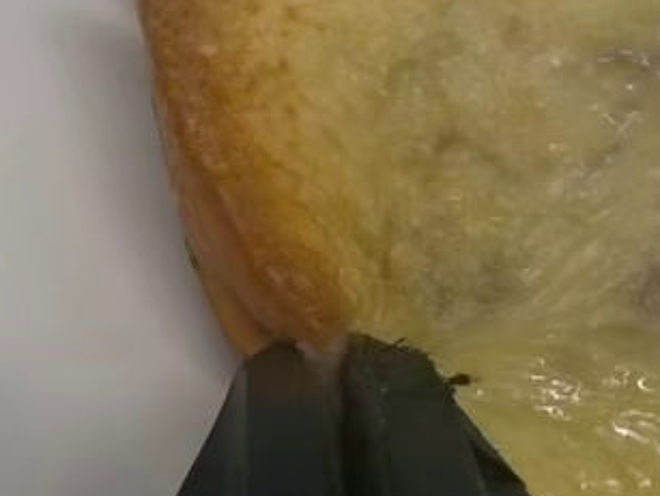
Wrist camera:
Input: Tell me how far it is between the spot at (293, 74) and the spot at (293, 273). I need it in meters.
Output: They're about 0.026 meters apart.
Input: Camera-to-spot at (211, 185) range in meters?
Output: It's 0.096 meters away.
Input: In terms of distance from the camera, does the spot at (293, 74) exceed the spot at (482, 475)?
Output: yep
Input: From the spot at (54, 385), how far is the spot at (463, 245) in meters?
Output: They're about 0.054 meters apart.
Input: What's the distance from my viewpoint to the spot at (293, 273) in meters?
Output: 0.094 meters, roughly.
